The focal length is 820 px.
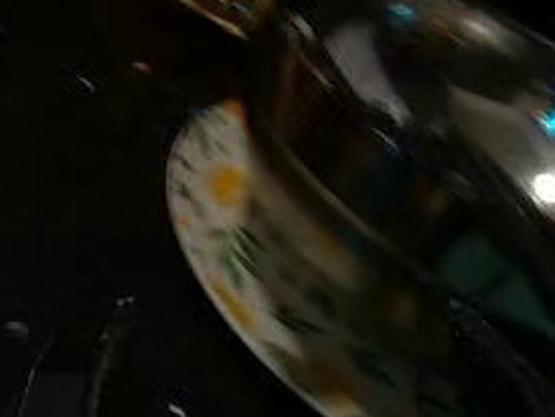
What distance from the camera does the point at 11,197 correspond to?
0.777 feet

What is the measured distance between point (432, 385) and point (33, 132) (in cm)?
14.9

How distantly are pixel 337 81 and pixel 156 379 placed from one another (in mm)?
83

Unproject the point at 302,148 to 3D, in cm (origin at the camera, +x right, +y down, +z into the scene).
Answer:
(0.6, -1.6, 20.8)

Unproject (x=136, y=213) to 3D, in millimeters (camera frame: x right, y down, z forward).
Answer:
(-45, 1, 258)

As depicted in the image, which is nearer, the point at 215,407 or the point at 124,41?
the point at 215,407

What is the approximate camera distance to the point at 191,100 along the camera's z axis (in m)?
0.328

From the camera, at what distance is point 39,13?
0.331 m

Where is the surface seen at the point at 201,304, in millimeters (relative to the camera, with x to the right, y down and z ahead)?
(-22, 27, 234)

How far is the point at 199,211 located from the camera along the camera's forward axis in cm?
25.8

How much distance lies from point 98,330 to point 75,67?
9.21 inches

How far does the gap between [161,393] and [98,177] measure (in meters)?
0.098

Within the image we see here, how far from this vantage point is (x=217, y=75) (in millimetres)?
349

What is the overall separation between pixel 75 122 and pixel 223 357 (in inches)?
4.27

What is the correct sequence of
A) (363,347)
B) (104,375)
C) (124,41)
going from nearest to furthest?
(104,375), (363,347), (124,41)

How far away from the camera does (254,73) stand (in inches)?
9.05

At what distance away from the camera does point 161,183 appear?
0.908 feet

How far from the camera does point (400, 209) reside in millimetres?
207

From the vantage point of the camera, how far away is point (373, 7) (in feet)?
0.941

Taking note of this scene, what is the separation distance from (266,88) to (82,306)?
7.6 cm

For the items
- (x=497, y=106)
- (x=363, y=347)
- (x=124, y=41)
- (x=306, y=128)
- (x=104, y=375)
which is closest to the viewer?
(x=104, y=375)

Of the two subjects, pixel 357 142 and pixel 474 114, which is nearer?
pixel 357 142
